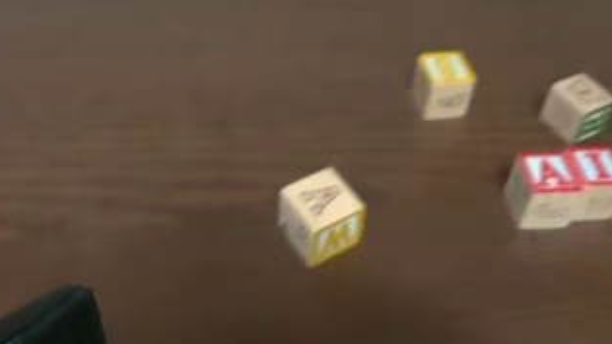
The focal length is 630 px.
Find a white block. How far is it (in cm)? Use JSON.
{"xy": [579, 103], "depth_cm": 39.0}
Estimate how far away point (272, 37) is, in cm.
44.7
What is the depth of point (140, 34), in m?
0.430
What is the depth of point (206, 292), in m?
0.291
